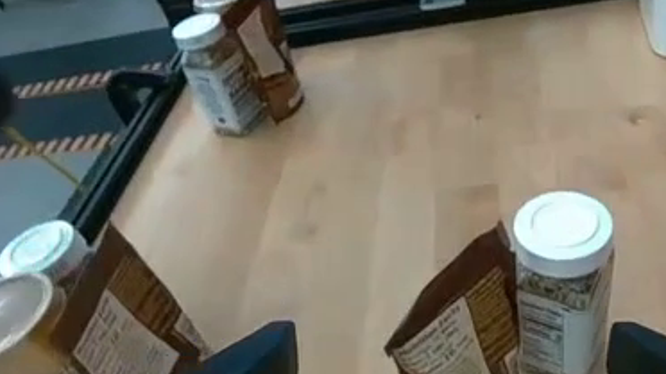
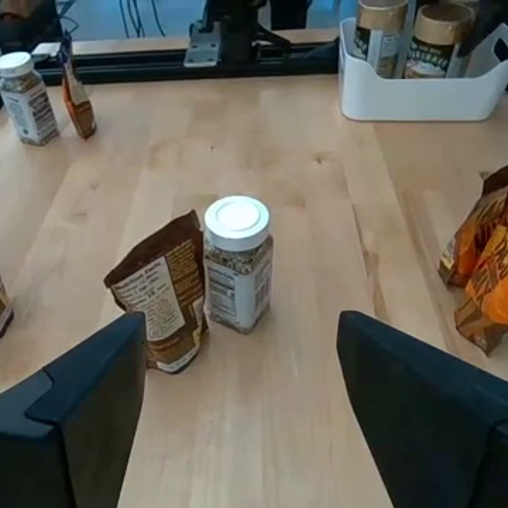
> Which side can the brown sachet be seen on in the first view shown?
right
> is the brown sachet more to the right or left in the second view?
left
